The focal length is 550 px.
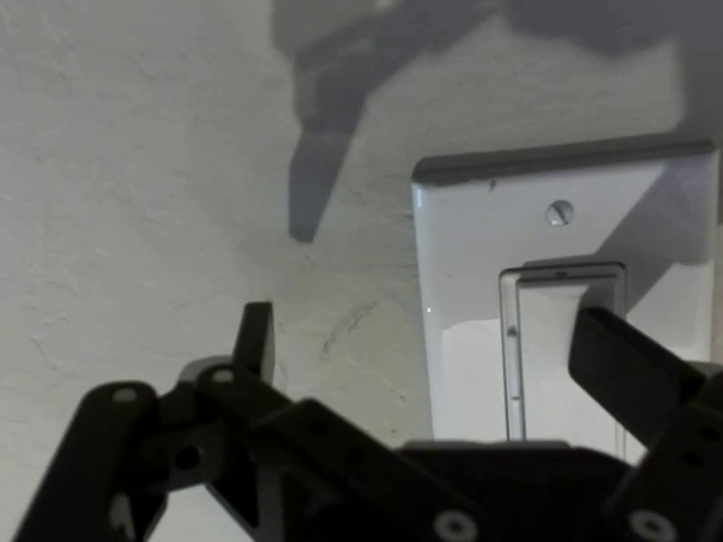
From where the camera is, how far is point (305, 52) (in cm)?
16.1

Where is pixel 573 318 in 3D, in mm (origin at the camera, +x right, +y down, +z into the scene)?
(61, 14, 164)

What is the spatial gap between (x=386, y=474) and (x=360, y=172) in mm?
107

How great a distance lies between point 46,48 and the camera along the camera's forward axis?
0.171 meters

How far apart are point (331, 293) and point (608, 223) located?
8.4 centimetres

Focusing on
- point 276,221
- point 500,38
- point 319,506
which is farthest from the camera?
point 276,221

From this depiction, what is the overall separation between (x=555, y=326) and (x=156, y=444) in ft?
0.376

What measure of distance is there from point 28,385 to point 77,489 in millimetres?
157

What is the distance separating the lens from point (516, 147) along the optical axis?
0.528 ft

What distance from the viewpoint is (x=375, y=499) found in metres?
0.074

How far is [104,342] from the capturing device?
0.656ft

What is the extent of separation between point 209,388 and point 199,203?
87mm

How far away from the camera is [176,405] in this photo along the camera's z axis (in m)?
0.112

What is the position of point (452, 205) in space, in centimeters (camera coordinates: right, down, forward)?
(2.6, -1.9, 16.2)

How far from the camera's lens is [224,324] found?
19.0cm

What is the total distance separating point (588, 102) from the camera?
15.5cm

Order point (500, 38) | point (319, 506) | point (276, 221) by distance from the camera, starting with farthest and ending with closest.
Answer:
point (276, 221) → point (500, 38) → point (319, 506)

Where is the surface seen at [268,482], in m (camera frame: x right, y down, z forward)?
(-0.017, 0.037, 0.097)

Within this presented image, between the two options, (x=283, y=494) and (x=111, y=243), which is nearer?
(x=283, y=494)

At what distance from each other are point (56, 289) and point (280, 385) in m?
0.091

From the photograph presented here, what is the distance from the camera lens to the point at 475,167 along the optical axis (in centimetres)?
16.3

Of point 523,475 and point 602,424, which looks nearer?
point 523,475

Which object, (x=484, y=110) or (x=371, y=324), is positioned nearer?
(x=484, y=110)
